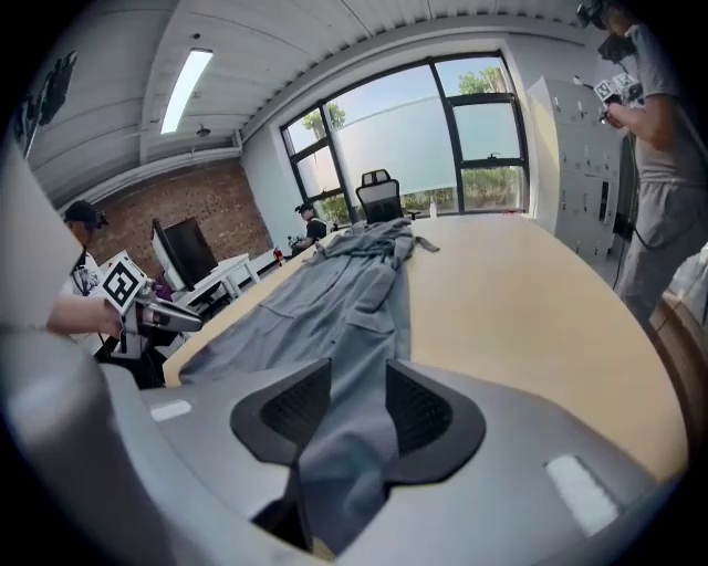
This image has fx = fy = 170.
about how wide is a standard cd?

a standard cd is about 12 cm across.

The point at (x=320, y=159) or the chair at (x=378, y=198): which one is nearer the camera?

That would be the chair at (x=378, y=198).

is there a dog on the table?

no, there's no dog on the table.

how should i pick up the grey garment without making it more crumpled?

pinch it gently by two corners or along a seam and lift slowly so the fabric hangs straight.

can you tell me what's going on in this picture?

a gripper is over a table with a long piece of grey clothing laid out on it, in a room with big windows and a few people around.

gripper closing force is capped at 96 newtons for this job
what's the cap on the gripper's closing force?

it's capped at 96 newtons.

